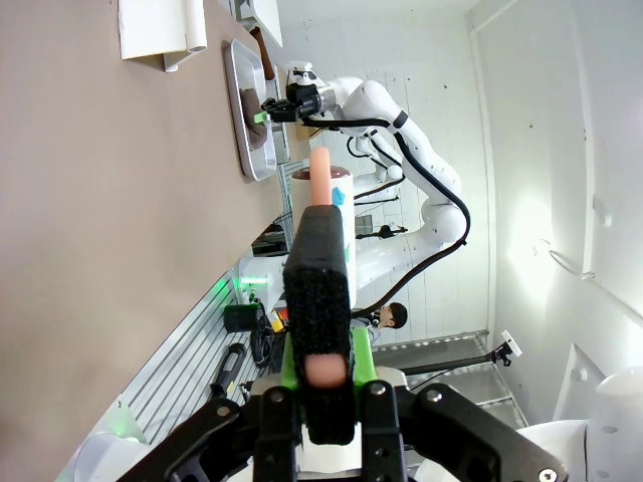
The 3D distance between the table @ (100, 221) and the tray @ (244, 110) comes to 61.1 cm.
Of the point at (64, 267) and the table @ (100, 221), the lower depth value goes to the point at (64, 267).
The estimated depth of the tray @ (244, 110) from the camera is 83.3 cm.
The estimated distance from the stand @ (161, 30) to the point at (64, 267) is 31.1 cm.
